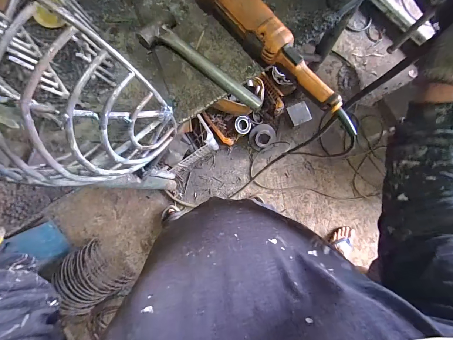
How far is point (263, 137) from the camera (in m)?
1.284
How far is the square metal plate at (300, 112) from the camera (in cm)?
126.7
